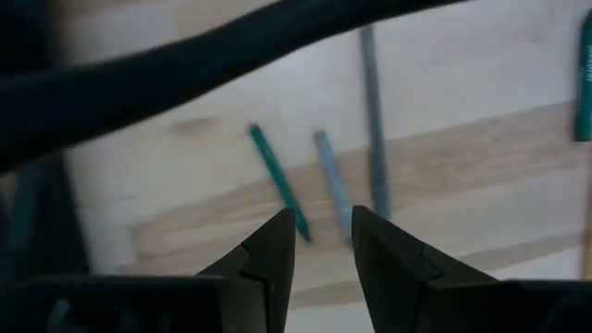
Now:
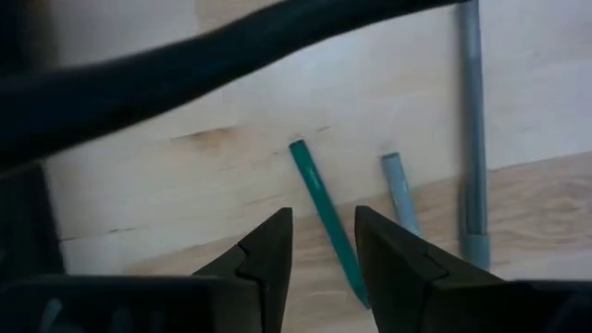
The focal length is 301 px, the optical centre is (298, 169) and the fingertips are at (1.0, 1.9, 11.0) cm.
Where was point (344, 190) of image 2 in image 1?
[289, 160]
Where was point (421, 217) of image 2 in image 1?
[343, 177]
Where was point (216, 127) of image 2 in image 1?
[197, 118]
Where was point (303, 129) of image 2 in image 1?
[260, 118]
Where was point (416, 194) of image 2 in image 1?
[338, 160]
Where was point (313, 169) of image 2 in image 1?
[266, 146]
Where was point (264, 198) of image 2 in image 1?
[232, 168]
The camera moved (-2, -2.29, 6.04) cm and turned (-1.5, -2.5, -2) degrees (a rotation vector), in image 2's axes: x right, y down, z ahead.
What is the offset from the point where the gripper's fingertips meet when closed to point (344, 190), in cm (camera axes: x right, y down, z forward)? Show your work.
In image 1: (289, 160)
Lens distortion: small
With the camera's turn undone = (289, 160) rotated by (1.5, 2.5, 2) degrees = (303, 152)
Disparity in x = 303 - 344 = -41 px
Pixels from centre = 303 - 298 = 5 px
Depth = (focal length * move right - pixels from centre * move ahead) / disparity = (301 * (-2) - 5 * 6.04) / (-41) = (-602 - 30.2) / (-41) = -632.2 / (-41) = 15.4 cm
Right of the camera = (x - centre x) * depth / focal length = (344 - 298) * 15.4 / 301 = 2.4 cm
Down from the camera = (y - centre y) * depth / focal length = (190 - 169) * 15.4 / 301 = 1.1 cm
Offset = (right, down, depth) - fingertips = (2.4, 1.1, 15.4) - (1.0, 1.9, 11.0) = (1.4, -0.8, 4.4) cm
Is that point where the fingertips would close? no
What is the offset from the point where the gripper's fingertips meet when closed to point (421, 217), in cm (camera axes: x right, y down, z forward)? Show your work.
In image 1: (343, 177)
Lens distortion: small
With the camera's turn undone = (343, 177) rotated by (1.5, 2.5, 2) degrees = (356, 171)
Disparity in x = 356 - 421 = -65 px
Pixels from centre = 356 - 298 = 58 px
Depth = (focal length * move right - pixels from centre * move ahead) / disparity = (301 * (-2) - 58 * 6.04) / (-65) = (-602 - 350.32) / (-65) = -952.32 / (-65) = 14.7 cm
Right of the camera = (x - centre x) * depth / focal length = (421 - 298) * 14.7 / 301 = 6.0 cm
Down from the camera = (y - centre y) * depth / focal length = (217 - 169) * 14.7 / 301 = 2.3 cm
Offset = (right, down, depth) - fingertips = (6.0, 2.3, 14.7) - (1.0, 1.9, 11.0) = (5.0, 0.4, 3.7) cm
Is that point where the fingertips would close? no
